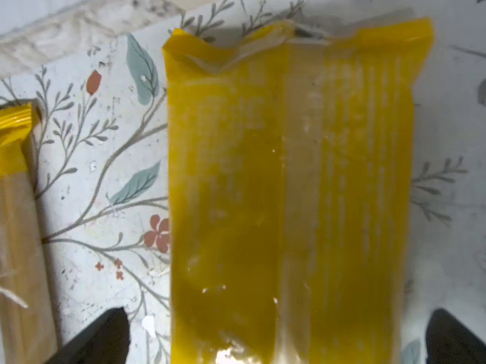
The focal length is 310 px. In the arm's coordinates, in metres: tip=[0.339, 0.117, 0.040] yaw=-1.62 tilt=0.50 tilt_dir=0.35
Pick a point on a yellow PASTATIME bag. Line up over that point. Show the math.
Yellow PASTATIME bag: pixel (294, 278)
Going straight down, the gripper lands at: (274, 324)
Error right in the picture: about 0.006 m
Error up in the picture: about 0.013 m
Picture right, in the arm's axes = (cos(yaw), sin(yaw)) = (cos(-1.62), sin(-1.62)) = (-0.049, -0.999)
Picture up, in the arm's axes = (-sin(yaw), cos(yaw)) = (0.999, -0.049)
Move = error right * picture right + error up * picture up = 0.006 * (-0.049, -0.999) + 0.013 * (0.999, -0.049) = (0.013, -0.007) m
New position = tip + move = (0.339, 0.117) + (0.013, -0.007) = (0.352, 0.110) m
Distance to move = sqrt(0.013^2 + (-0.007)^2) = 0.015 m
Lined up already (within 0.02 m)? 0.015 < 0.02, so yes
